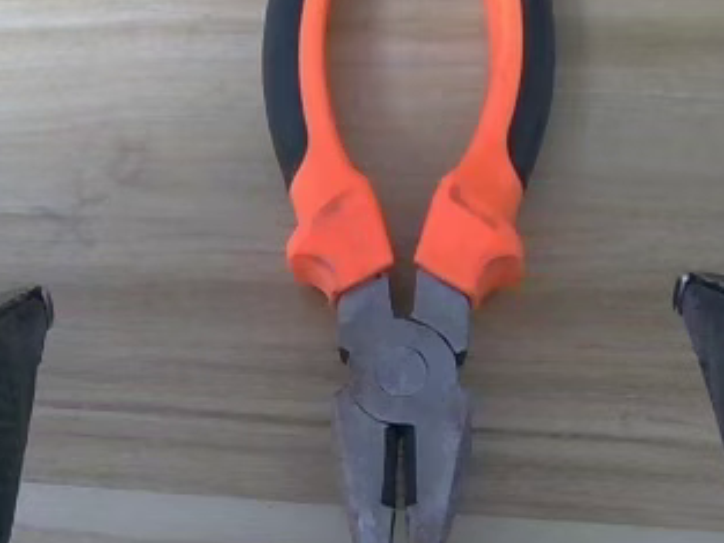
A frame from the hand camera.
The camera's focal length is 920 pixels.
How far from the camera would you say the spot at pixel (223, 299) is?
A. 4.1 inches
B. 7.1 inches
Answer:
B
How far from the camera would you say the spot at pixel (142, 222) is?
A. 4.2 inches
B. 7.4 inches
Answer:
B
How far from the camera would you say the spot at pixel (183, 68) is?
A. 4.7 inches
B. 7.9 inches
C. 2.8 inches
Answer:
B
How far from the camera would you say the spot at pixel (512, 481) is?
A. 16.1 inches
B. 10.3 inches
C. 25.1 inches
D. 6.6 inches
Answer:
D
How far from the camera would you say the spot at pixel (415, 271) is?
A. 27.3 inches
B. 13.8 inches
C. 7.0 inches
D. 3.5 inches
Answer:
C
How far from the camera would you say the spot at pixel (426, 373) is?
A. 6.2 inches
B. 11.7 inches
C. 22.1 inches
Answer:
A
